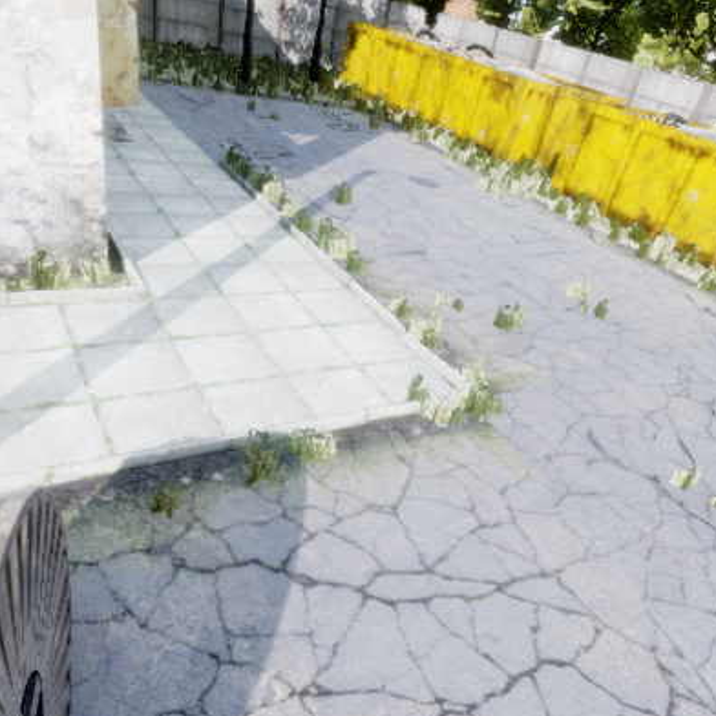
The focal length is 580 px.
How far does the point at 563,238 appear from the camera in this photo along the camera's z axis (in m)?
14.1

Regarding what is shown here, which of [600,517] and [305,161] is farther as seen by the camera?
[305,161]

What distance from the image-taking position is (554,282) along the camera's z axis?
11.4m

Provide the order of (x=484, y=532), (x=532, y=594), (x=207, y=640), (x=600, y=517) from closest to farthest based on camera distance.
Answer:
(x=207, y=640) → (x=532, y=594) → (x=484, y=532) → (x=600, y=517)

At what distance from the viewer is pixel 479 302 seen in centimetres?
969

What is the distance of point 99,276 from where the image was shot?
7.72m

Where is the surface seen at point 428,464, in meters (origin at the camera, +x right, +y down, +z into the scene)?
(0.73, 1.11, 5.88)

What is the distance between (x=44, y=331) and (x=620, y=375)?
7588 mm

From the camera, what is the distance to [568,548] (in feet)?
17.1

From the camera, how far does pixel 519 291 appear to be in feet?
34.8

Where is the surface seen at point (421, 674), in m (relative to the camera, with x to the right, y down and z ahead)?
(0.44, 2.21, 3.88)

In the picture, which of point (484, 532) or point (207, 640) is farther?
point (484, 532)

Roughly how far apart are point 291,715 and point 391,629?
965 millimetres

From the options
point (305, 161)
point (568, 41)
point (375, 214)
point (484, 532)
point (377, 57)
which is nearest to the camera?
point (484, 532)

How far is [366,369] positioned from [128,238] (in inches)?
176

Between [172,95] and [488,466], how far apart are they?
667 inches

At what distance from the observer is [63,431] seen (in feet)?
17.3

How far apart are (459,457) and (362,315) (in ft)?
10.2

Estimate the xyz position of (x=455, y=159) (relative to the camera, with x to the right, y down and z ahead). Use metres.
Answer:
(3.14, -6.21, 19.09)

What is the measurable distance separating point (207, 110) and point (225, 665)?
1726 cm

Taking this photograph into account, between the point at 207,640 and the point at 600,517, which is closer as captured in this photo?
the point at 207,640

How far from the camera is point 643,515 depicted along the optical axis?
5.84 metres

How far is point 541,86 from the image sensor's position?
1940 centimetres
